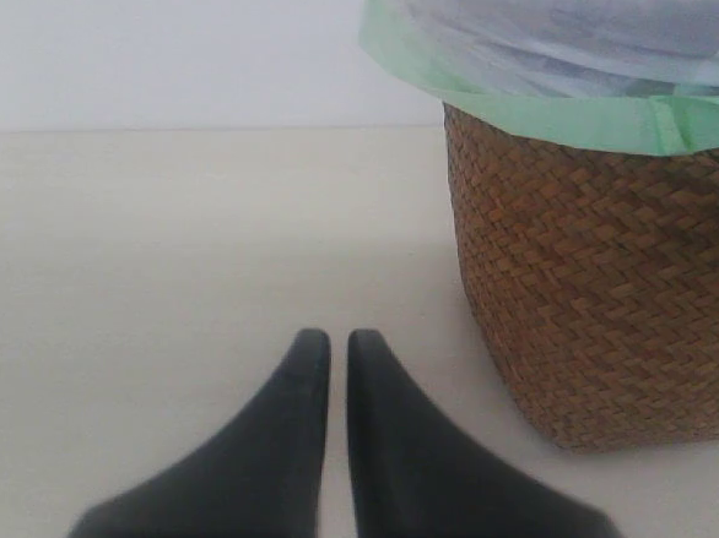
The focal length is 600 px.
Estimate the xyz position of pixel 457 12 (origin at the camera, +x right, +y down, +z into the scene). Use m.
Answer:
(0.040, -0.105, 0.243)

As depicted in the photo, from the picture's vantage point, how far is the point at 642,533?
285mm

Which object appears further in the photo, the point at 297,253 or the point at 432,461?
the point at 297,253

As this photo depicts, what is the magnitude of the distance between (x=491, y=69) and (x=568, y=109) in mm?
41

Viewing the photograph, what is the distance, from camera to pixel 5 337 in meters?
0.413

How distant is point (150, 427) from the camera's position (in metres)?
0.348

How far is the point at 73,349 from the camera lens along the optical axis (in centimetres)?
40.0

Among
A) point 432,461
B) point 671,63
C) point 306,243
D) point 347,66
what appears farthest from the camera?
point 347,66

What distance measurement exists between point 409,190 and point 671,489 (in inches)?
12.67

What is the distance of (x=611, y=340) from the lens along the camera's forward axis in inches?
10.14

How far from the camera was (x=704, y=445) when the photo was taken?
1.057ft

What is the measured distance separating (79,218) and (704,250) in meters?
0.490

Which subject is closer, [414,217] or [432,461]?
[432,461]

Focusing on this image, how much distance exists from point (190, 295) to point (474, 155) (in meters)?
0.246

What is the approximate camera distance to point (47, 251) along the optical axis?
0.495 meters

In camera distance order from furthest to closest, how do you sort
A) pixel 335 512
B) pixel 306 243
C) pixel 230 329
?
1. pixel 306 243
2. pixel 230 329
3. pixel 335 512

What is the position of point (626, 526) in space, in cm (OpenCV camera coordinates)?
(11.9, 11.4, 28.2)

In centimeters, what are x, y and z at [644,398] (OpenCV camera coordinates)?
(12.5, 5.7, 27.5)

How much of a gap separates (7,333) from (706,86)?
1.401ft

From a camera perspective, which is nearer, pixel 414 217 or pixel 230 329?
pixel 230 329

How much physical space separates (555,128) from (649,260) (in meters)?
0.065

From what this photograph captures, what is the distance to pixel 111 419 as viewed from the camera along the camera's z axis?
353 mm

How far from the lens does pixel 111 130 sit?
0.682 metres
